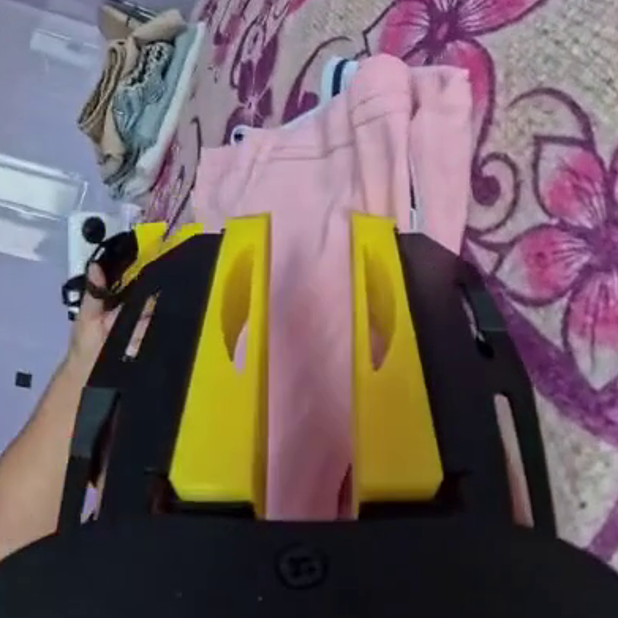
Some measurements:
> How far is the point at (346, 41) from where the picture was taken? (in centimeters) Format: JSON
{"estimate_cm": 25.5}
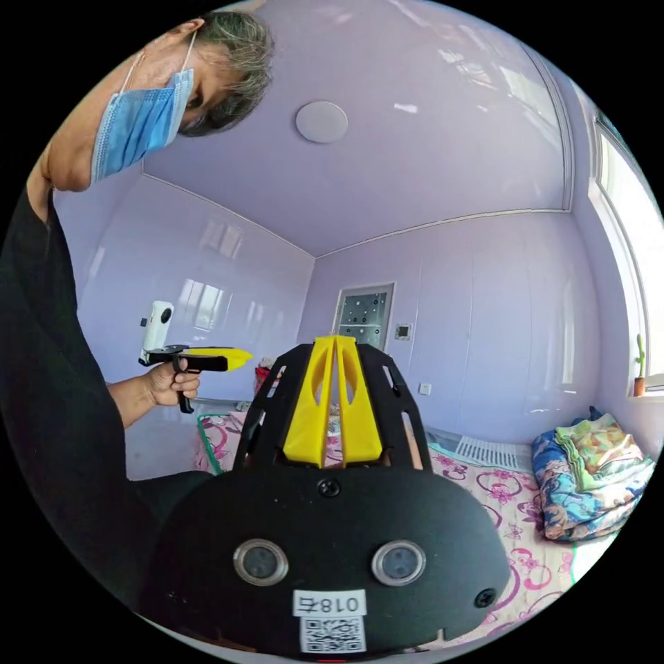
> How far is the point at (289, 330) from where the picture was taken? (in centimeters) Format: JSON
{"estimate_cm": 338.4}
